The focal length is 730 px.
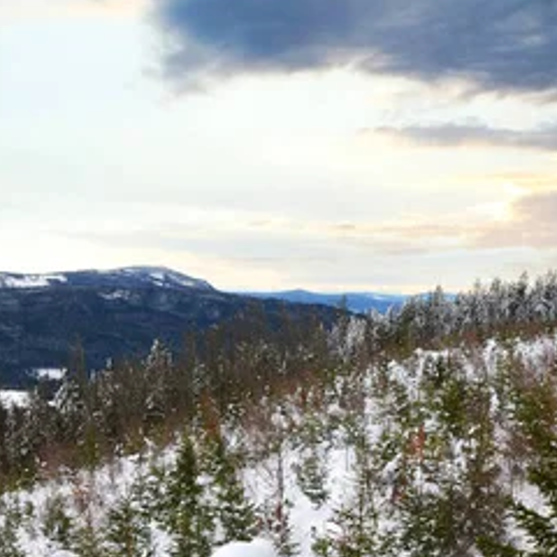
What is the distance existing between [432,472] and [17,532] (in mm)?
25180

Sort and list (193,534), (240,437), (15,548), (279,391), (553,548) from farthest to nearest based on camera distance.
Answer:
(279,391) → (240,437) → (15,548) → (193,534) → (553,548)

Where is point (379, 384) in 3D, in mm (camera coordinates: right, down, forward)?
(7357, 7704, 52370)

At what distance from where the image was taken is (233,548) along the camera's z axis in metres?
9.90

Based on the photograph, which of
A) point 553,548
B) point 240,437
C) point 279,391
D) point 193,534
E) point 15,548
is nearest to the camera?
point 553,548

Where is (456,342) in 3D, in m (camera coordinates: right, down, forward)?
(16.89, 6.20, 68.44)

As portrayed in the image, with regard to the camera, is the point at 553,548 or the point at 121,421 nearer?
the point at 553,548

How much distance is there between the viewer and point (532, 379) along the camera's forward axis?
143ft

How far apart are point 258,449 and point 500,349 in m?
20.9

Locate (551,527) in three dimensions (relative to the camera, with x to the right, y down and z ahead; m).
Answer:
(4.09, 3.75, 10.78)

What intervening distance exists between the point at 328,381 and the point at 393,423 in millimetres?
16872

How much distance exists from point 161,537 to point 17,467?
26567 millimetres

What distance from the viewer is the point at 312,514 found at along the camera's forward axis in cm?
3690

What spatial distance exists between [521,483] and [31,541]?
93.6 ft

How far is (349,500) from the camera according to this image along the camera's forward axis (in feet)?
116

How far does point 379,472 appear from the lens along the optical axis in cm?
3544

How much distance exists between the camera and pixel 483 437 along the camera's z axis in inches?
1203

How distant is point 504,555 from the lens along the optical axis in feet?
37.2

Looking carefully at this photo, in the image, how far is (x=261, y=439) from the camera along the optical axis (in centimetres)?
5092

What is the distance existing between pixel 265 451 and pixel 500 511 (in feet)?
81.1

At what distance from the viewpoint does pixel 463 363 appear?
54456 millimetres

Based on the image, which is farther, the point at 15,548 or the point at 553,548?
the point at 15,548
